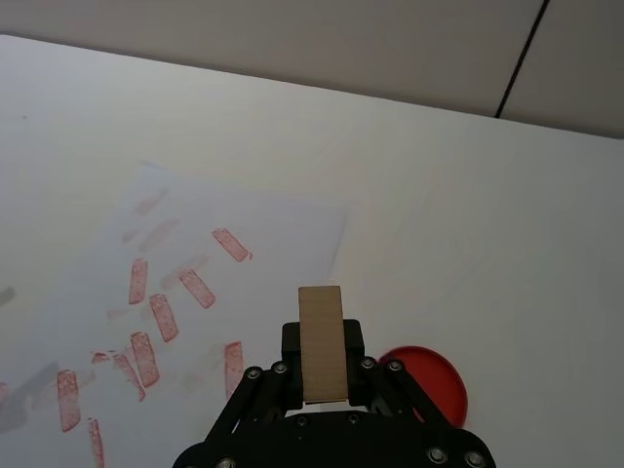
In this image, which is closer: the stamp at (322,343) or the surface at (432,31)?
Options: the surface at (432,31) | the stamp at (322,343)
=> the stamp at (322,343)
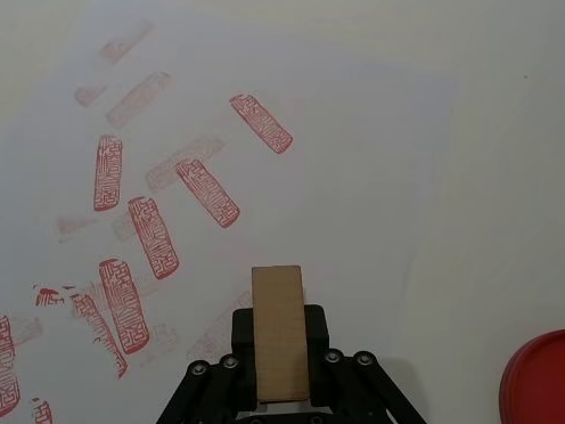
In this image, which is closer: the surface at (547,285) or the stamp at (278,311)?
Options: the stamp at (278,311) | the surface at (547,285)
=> the stamp at (278,311)
